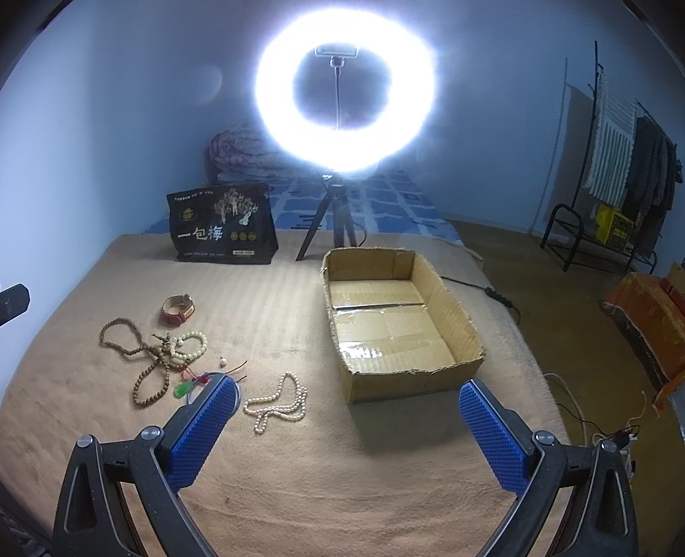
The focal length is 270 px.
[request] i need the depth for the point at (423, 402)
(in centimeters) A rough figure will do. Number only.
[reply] 30
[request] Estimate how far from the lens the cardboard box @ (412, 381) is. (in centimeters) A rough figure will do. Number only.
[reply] 27
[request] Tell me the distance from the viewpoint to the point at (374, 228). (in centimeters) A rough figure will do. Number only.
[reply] 74
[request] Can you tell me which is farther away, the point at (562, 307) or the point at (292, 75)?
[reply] point at (562, 307)
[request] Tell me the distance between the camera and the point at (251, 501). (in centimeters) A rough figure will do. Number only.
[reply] 18
